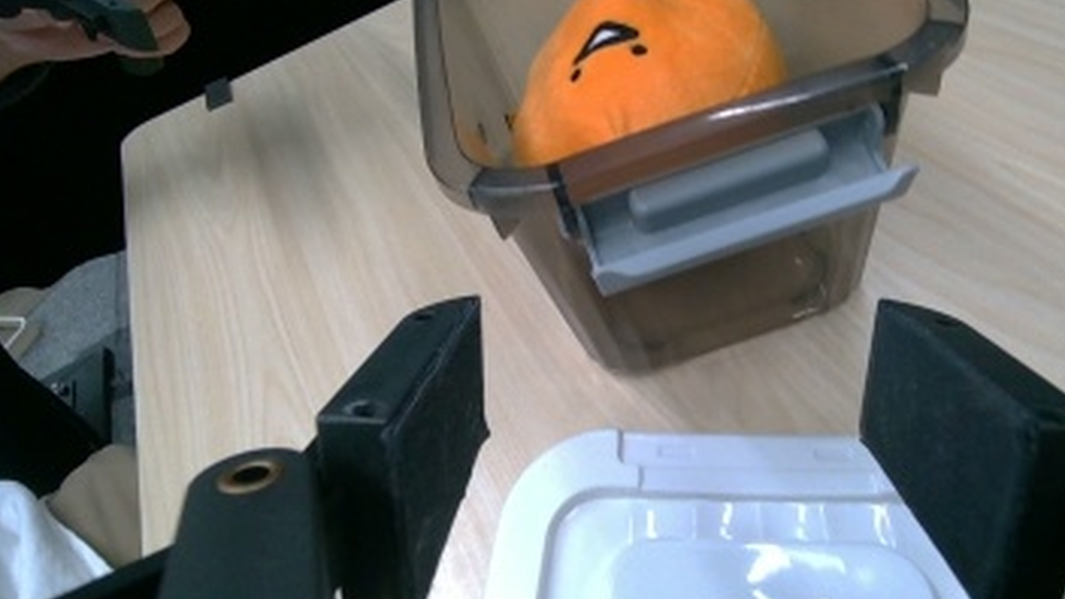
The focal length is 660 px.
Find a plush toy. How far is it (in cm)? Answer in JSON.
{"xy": [661, 49], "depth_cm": 24.2}
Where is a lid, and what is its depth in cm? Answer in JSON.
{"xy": [694, 543], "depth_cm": 20.1}
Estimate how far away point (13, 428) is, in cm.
51.9
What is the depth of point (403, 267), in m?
0.36
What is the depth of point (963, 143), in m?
0.33
